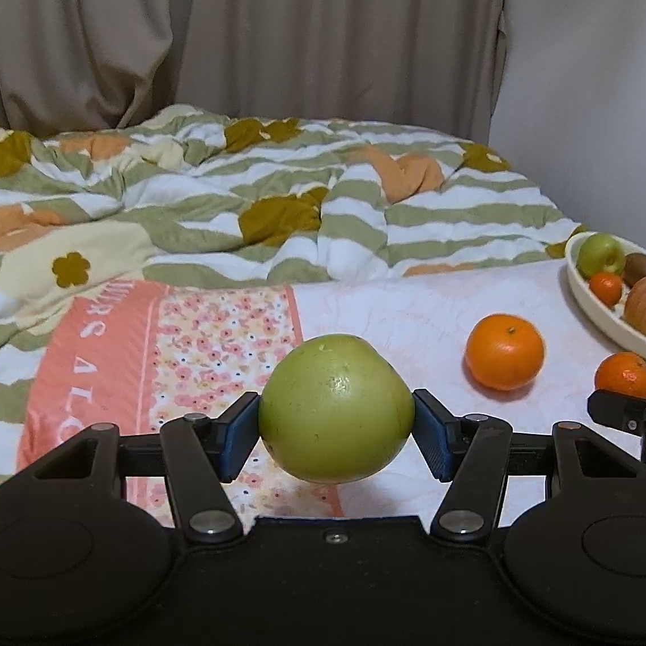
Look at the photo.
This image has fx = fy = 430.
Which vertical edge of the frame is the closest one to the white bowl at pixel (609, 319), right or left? right
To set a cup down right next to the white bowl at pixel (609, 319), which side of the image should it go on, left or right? right
